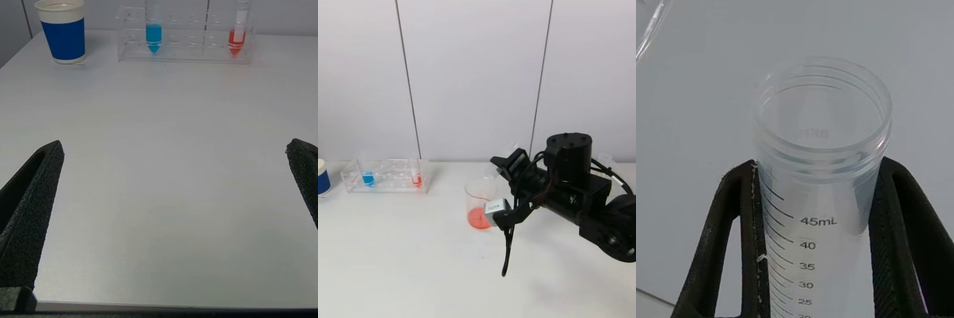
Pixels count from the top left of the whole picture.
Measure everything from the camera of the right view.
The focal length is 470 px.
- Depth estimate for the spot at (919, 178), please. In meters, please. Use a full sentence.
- The range from the camera to the spot at (919, 178) is 0.407m.
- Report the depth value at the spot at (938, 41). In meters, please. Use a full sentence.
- The distance between the lens and the spot at (938, 41) is 0.405m.
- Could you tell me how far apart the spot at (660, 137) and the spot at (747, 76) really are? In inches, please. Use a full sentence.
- The vector from the spot at (660, 137) to the spot at (747, 76) has a length of 3.5in.
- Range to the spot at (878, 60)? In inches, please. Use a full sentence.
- Seen from the camera, the spot at (878, 60) lies at a depth of 15.8in.
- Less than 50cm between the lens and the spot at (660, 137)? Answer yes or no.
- Yes.
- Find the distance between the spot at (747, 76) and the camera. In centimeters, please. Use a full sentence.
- From the viewpoint of this photo, the spot at (747, 76) is 39.2cm away.
